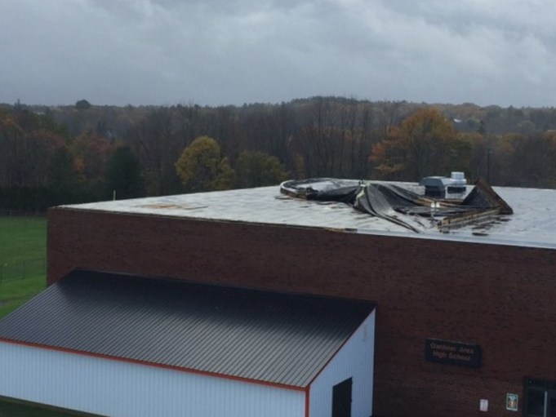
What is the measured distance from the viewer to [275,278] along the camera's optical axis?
80.7 feet

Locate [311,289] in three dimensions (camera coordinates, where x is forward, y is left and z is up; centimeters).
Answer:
(2413, -98, -238)

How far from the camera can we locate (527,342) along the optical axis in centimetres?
2138

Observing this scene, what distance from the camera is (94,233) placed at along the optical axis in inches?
1075

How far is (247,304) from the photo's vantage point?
24.1m

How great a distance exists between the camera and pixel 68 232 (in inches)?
1093

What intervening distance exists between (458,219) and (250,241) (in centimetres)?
706

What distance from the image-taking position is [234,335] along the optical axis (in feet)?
73.3

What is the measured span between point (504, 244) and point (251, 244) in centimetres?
757

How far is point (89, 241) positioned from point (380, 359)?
10618 millimetres

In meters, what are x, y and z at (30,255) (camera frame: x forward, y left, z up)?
(60.56, 18.27, -3.50)

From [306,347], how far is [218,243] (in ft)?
17.8

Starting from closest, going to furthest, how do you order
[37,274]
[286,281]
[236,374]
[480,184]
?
[236,374]
[286,281]
[480,184]
[37,274]

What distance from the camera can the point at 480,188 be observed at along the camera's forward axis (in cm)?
3106

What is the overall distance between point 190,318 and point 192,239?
3094 millimetres

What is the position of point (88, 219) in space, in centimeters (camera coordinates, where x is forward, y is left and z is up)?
(2733, 631, -35)

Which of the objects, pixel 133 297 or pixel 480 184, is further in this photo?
pixel 480 184

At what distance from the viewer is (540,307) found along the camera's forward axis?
21181 mm

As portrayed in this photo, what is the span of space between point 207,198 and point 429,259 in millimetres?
13334

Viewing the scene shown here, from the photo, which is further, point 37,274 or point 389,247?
point 37,274

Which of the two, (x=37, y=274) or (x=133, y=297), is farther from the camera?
(x=37, y=274)

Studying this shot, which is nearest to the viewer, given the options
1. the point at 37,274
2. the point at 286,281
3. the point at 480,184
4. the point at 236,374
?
the point at 236,374

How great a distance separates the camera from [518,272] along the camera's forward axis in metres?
21.4
